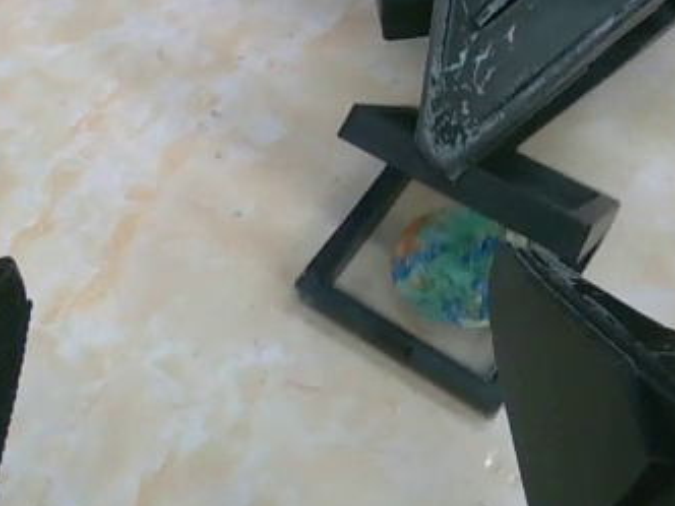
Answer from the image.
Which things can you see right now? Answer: I can see a black frame, a round multicoloured piece inside it, black gripper parts and a cream marbled surface.
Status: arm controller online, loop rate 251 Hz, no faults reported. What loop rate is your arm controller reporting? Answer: 251 Hz
Quick one: the surface at (x=434, y=51) nearer the lens than the point at (x=440, y=261)? Answer: yes
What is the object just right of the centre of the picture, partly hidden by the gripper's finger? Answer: It's a black square frame with a round, mottled blue and green piece inside it.
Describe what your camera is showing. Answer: I see black gripper parts over a pale, marbled surface, with a black square frame holding a round blue-green piece with a touch of orange.
